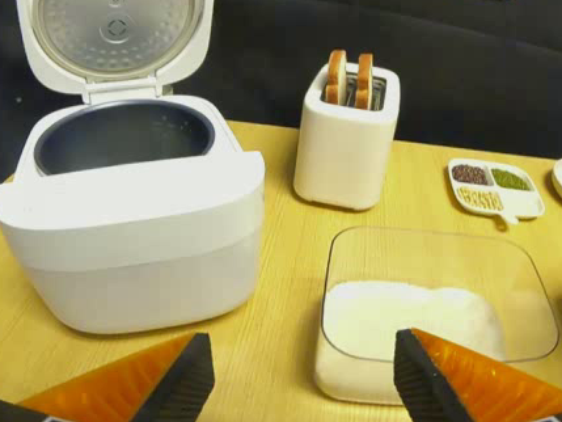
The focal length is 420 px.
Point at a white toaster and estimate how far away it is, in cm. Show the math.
Position in the image: (349, 135)
Endpoints: (300, 125), (390, 143)
Span in the image = √((390 − 300)² + (143 − 125)²) = 92 px
True span ≈ 11.8 cm
Depth = focal length × true span / span in the image = 420 × 11.8 / 92 = 53.9 cm
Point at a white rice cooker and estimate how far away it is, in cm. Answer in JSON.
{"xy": [127, 228], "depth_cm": 27.3}
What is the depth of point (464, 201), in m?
0.60
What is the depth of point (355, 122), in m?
0.51
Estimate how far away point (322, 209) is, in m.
0.58
